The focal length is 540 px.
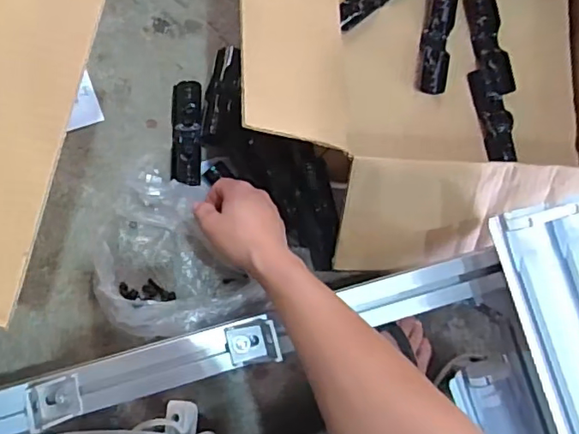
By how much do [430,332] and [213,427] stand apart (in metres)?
0.296

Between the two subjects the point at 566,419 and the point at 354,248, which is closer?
the point at 566,419

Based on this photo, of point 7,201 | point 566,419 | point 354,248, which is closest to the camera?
point 7,201

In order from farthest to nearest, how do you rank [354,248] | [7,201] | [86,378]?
[354,248]
[86,378]
[7,201]

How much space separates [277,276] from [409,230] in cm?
20.7

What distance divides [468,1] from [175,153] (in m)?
0.405

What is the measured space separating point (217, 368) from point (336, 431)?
14.3cm

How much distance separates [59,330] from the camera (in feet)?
1.968

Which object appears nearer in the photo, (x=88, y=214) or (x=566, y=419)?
(x=566, y=419)

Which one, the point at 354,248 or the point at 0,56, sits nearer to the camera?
the point at 0,56

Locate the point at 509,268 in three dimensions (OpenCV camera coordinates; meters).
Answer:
(0.189, 0.045, 0.528)

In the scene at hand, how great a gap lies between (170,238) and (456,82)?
38.6 cm

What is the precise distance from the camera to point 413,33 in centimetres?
68.6

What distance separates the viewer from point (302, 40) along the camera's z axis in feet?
1.815

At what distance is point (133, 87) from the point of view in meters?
0.664

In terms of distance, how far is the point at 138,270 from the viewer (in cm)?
63.5

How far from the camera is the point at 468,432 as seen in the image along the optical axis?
346 mm

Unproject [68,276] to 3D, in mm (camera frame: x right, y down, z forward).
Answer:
(-267, 72, 616)

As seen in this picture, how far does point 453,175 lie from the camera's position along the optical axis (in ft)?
1.990

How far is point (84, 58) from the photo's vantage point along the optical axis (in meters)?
0.356

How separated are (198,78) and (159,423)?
0.417 metres

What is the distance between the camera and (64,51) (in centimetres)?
35.3

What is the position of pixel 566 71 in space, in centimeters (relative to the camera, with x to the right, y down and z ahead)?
(33.0, -18.0, 74.1)
